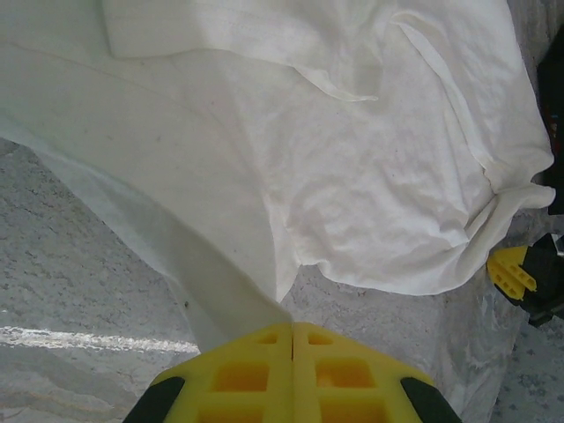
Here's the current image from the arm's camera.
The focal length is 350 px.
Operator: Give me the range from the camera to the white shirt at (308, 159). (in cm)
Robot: 23.6
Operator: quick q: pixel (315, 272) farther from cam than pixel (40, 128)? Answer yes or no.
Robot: yes
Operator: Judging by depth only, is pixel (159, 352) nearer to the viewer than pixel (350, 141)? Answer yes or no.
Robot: yes
